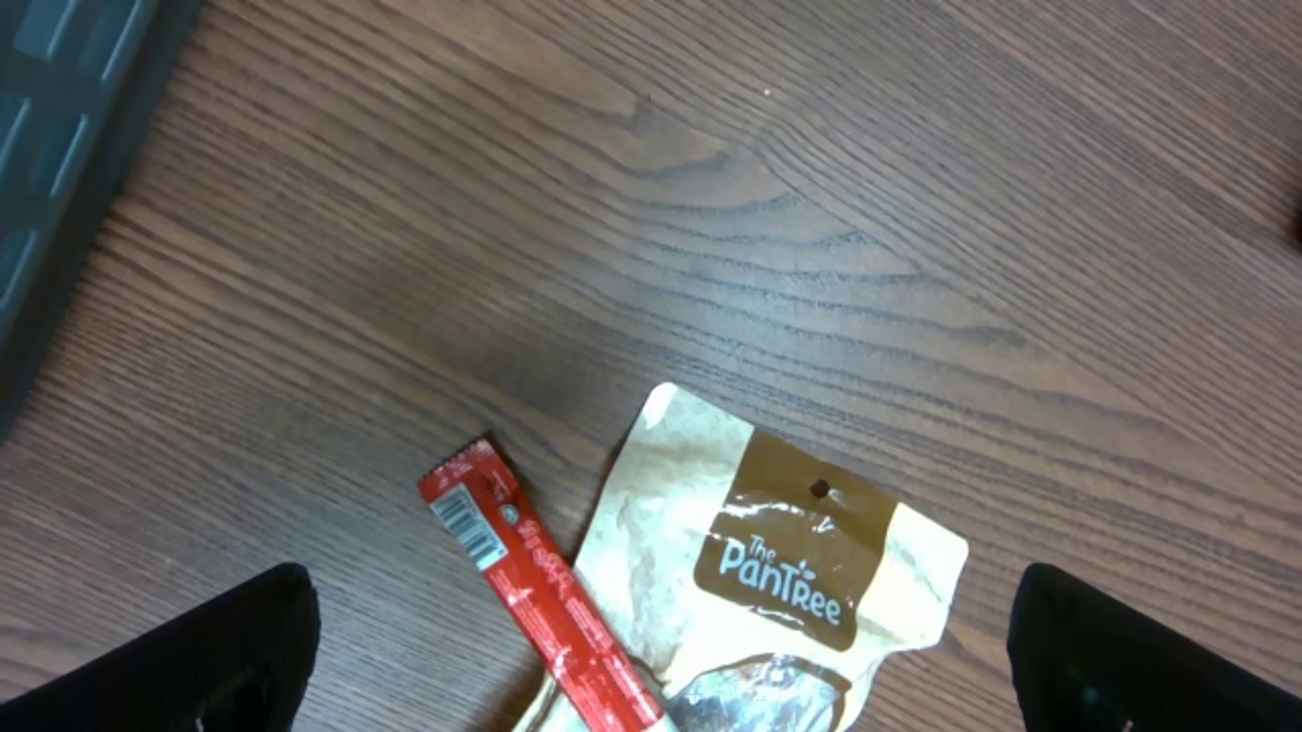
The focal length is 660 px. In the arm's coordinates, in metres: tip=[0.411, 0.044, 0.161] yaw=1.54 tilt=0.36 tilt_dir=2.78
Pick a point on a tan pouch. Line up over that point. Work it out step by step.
Tan pouch: at (765, 576)
Going straight down, the gripper lands at: (598, 405)
Offset right in the picture ≈ 0.063 m
Offset up in the picture ≈ -0.063 m
Picture right, in the arm's axes = (cos(yaw), sin(yaw)) = (cos(1.54), sin(1.54)) = (0.031, 1.000)
Picture up, in the arm's axes = (-sin(yaw), cos(yaw)) = (-1.000, 0.031)
Move = offset right · picture right + offset up · picture up = 0.063 · (0.031, 1.000) + (-0.063) · (-1.000, 0.031) = (0.065, 0.061) m
Goal = tip + move = (0.411, 0.044) + (0.065, 0.061) = (0.476, 0.105) m
Length of the move = √(0.065² + 0.061²) = 0.089 m
Lined up before the move (within 0.02 m)? 0.089 ≥ 0.02, so no
